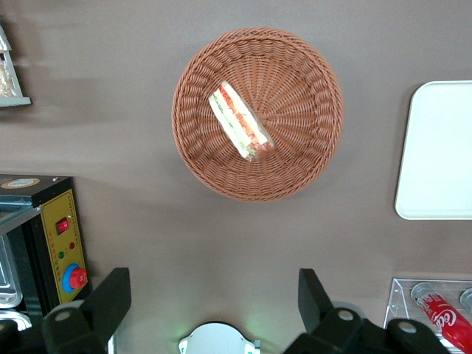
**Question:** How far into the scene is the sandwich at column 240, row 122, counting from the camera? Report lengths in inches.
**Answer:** approximately 17.6in

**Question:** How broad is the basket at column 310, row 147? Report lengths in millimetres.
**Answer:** approximately 290mm

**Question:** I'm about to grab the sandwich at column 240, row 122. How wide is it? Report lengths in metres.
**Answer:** approximately 0.054m

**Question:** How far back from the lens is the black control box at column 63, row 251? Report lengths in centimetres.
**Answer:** approximately 56.3cm

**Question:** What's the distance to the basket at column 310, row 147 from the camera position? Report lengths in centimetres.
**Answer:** approximately 53.4cm

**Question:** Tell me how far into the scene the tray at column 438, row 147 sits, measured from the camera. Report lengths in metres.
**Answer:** approximately 0.537m

